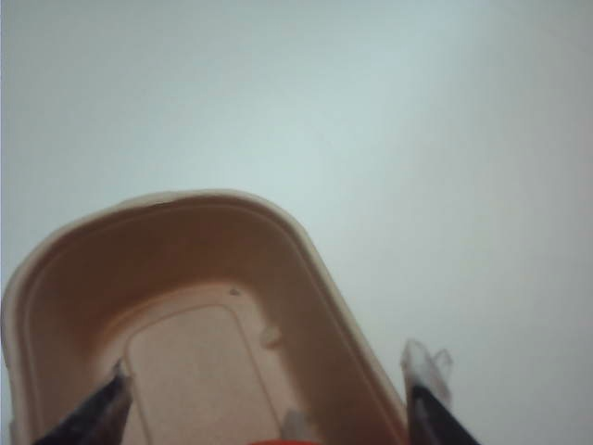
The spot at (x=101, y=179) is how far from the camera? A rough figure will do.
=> 0.23 m
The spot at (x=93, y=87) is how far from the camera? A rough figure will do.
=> 0.27 m
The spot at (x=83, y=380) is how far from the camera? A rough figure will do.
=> 0.16 m
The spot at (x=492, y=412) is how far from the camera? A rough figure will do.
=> 0.20 m
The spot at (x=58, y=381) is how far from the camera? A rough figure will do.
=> 0.14 m
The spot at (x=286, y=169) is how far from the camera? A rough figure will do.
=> 0.26 m
